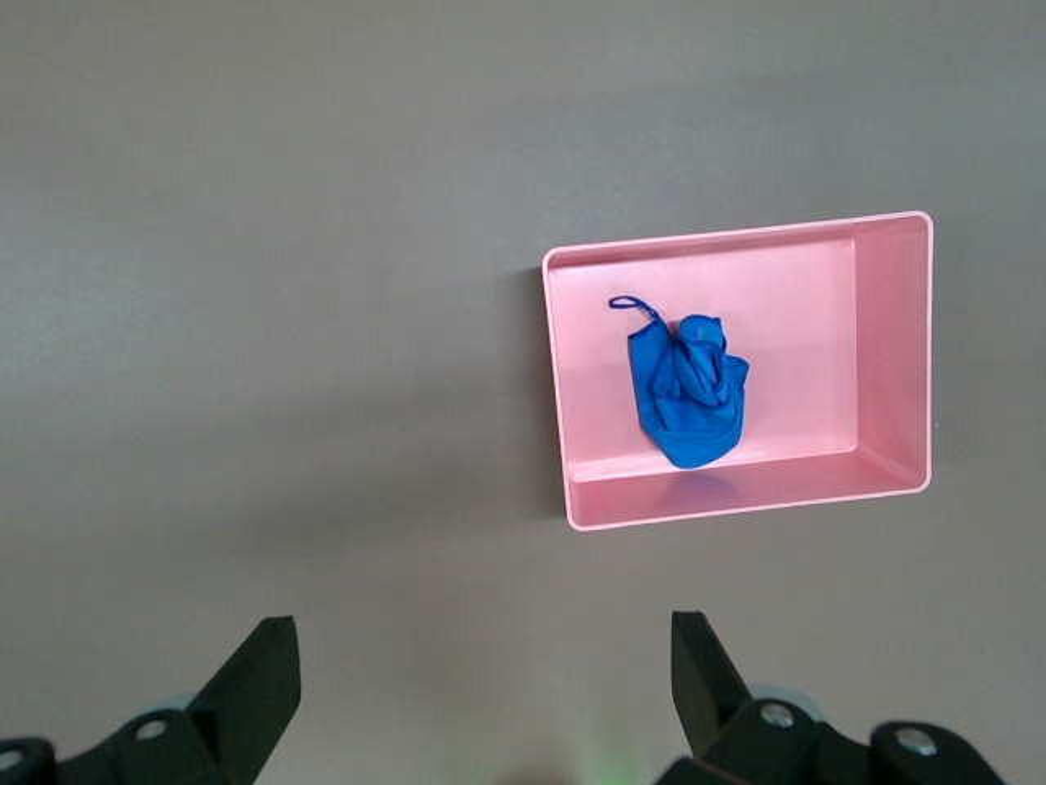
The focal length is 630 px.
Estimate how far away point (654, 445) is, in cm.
63.6
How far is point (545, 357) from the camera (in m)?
0.62
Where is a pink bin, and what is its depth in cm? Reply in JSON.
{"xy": [822, 303], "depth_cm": 61.2}
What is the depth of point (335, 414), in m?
0.62
